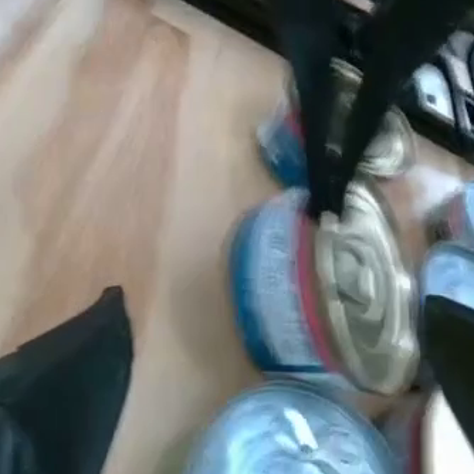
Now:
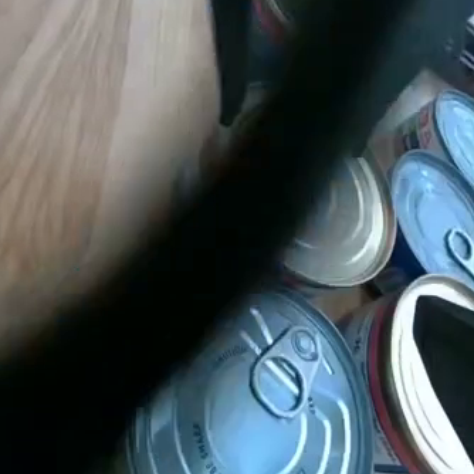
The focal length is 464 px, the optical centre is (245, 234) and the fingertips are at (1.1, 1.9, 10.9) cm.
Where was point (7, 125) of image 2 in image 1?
[73, 237]
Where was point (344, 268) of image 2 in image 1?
[378, 372]
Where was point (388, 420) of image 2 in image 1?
out of view
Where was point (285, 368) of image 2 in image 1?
out of view
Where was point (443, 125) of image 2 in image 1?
[472, 215]
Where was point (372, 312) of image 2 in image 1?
[407, 417]
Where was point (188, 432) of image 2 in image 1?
out of view
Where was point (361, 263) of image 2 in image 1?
[393, 368]
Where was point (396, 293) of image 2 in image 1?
[425, 395]
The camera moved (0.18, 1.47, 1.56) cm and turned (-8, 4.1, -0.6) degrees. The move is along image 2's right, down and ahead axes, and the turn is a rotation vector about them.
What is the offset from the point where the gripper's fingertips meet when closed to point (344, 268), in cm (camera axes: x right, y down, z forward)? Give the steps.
Match in image 1: (378, 372)
Lens distortion: small
Corrected for the turn = (378, 372) rotated by (8, -4.1, 0.6) degrees = (338, 303)
Disparity in y = 303 − 268 = 35 px
Pixels from centre = 303 − 234 = 69 px
Depth = (focal length × move down − pixels from centre × move ahead) ÷ disparity = (464 × 1.47 − 69 × 1.56) ÷ 35 = (682.08 − 107.64) ÷ 35 = 574.44 ÷ 35 = 16.4 cm
Right of the camera = (x − centre x) × depth ÷ focal length = (344 − 245) × 16.4 ÷ 464 = 3.5 cm
Down from the camera = (y − centre y) × depth ÷ focal length = (268 − 234) × 16.4 ÷ 464 = 1.2 cm
From the fingertips = (right, down, depth) − fingertips = (3.5, 1.2, 16.4) − (1.1, 1.9, 10.9) = (2.4, -0.7, 5.5) cm
Between the fingers? no
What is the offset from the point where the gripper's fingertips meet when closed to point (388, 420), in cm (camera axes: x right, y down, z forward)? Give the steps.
Match in image 1: out of view, so can't triangulate
Estimated depth ≈ 16.0 cm
Right of the camera = (x − centre x) × depth ÷ focal length = (388 − 245) × 16.0 ÷ 464 = 4.9 cm
Down from the camera = (y − centre y) × depth ÷ focal length = (420 − 234) × 16.0 ÷ 464 = 6.4 cm
From the fingertips = (right, down, depth) − fingertips = (4.9, 6.4, 16.0) − (1.1, 1.9, 10.9) = (3.8, 4.5, 5.1) cm
Between the fingers? no
